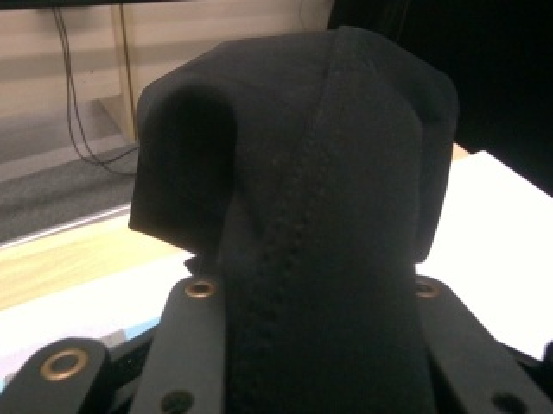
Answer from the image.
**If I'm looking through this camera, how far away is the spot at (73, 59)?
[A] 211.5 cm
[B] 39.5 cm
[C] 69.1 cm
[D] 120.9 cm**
D

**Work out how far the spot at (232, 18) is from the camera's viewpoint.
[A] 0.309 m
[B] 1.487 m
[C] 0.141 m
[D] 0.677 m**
B

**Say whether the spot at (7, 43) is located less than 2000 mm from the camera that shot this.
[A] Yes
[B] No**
A

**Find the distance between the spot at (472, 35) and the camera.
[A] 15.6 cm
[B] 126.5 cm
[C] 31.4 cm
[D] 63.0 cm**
B

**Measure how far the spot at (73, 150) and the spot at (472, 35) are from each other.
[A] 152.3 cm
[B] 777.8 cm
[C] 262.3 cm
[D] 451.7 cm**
A

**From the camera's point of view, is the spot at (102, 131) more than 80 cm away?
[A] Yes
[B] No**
A

